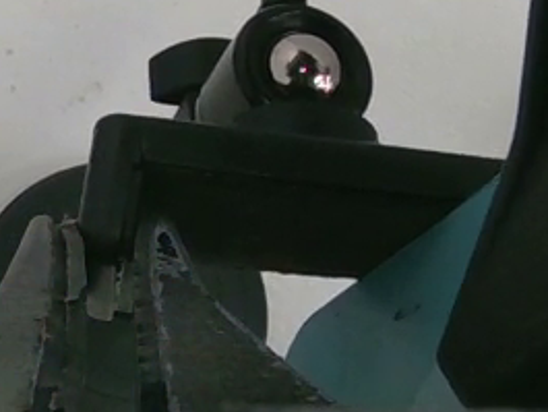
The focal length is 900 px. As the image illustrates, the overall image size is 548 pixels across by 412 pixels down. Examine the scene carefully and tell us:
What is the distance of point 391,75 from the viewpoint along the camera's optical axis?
409 mm

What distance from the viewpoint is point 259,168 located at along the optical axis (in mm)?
145

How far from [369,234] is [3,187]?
224 millimetres

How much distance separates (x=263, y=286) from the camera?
361 millimetres

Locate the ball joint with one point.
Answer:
[296, 63]

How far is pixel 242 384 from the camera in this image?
8.3 centimetres

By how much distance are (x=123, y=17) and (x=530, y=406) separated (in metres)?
0.314

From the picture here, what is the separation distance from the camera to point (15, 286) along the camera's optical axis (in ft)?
0.348

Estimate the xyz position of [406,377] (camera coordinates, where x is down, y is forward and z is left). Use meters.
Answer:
(0.024, 0.137, -0.018)

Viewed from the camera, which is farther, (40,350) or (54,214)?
(54,214)

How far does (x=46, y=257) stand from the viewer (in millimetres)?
117

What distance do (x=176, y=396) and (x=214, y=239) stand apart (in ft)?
0.265

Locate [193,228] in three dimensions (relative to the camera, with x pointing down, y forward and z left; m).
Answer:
(0.004, 0.156, 0.014)

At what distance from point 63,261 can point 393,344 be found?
0.181 ft

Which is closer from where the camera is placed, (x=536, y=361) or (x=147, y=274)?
(x=536, y=361)

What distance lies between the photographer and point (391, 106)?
405mm

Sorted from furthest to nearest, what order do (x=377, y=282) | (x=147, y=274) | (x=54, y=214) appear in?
(x=54, y=214) → (x=377, y=282) → (x=147, y=274)

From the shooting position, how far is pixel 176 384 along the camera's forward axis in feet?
0.267
